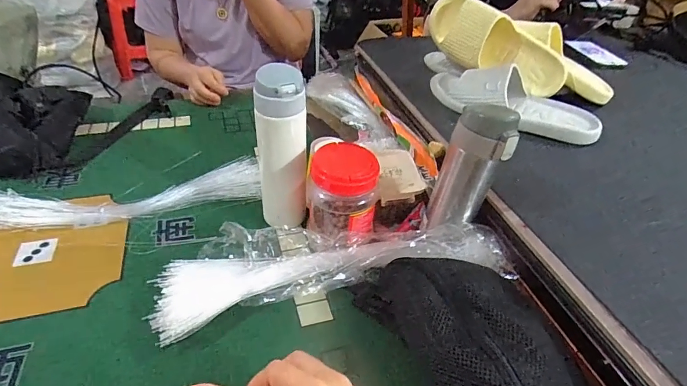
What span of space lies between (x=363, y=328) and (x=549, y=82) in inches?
21.69

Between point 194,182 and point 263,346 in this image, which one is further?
point 194,182

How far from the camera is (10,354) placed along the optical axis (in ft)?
1.371

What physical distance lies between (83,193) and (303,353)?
493 mm

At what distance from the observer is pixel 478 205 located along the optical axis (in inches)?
20.01

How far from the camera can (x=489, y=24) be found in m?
0.687

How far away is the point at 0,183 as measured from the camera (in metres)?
0.617

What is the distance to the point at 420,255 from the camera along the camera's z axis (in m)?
0.490

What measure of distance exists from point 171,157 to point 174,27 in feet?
1.680

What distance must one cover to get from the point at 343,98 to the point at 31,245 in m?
0.638

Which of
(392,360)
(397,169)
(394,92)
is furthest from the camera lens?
(394,92)

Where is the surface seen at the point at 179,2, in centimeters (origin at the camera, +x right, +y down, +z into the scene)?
(-40.3, -46.8, 98.6)

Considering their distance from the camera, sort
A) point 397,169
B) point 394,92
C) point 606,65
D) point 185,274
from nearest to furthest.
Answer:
point 185,274 → point 397,169 → point 394,92 → point 606,65

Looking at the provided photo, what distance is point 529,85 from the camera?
72.5cm

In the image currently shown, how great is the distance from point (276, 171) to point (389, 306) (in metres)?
0.224

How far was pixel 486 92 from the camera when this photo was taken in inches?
25.85

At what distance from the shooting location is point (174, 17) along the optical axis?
101.9cm

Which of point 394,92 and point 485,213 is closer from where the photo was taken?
point 485,213

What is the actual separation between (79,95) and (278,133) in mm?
542

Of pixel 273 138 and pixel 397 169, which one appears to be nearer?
pixel 273 138

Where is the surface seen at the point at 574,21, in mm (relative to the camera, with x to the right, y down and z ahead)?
(647, -479, 1123)

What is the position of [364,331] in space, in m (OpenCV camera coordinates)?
(0.024, 0.159, 0.461)

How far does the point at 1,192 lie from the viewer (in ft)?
1.960
